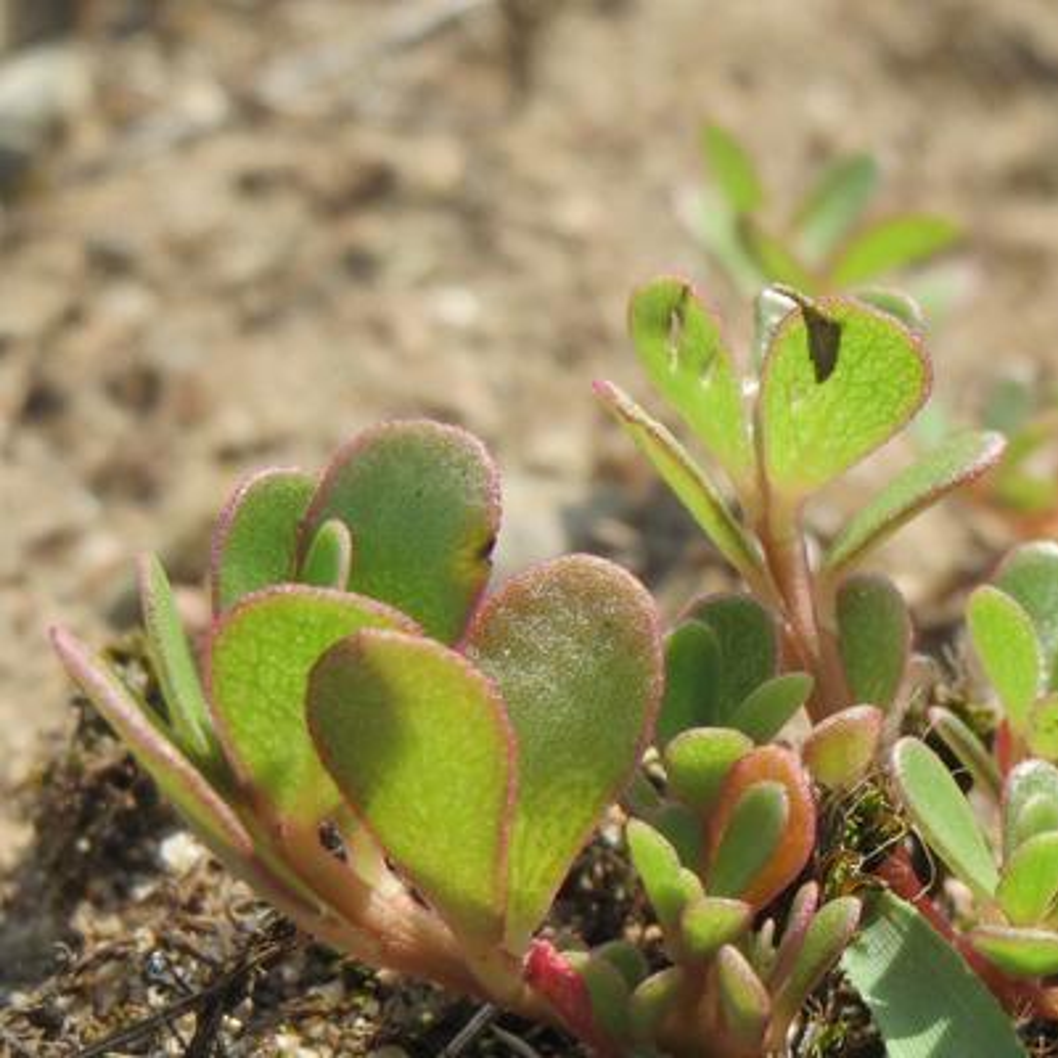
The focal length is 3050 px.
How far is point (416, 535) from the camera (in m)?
0.152
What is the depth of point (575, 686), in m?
0.147
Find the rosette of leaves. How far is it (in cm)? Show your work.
Pixel: (392, 707)
Edge pixels: (239, 490), (567, 1019)
Apparent span = √((567 − 239)² + (1019 − 490)²) = 622 px
Real span ≈ 3.0 cm
Depth = focal length × real span ÷ apparent span = 3050 × 3.0 ÷ 622 = 14.7 cm
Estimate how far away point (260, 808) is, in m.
0.148
